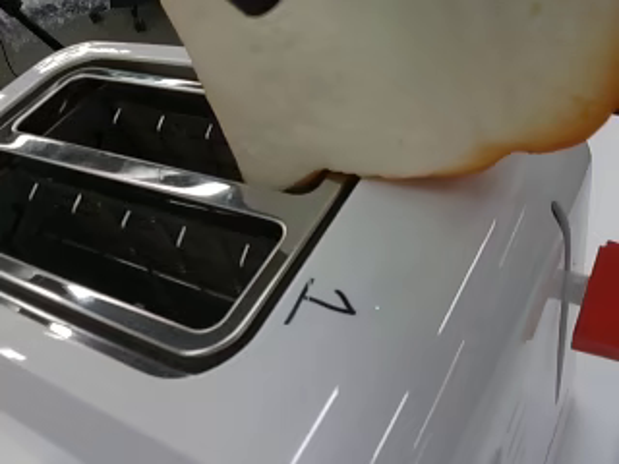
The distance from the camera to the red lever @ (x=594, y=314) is 168mm.
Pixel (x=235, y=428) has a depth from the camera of 121mm.
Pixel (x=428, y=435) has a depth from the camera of 125mm.
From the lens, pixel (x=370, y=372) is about 125mm away.
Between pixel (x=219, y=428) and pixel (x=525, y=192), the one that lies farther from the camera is pixel (x=525, y=192).
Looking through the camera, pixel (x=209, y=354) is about 135mm away.
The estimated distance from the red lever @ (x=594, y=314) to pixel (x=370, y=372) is 80mm.
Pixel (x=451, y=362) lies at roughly 133mm from the camera.
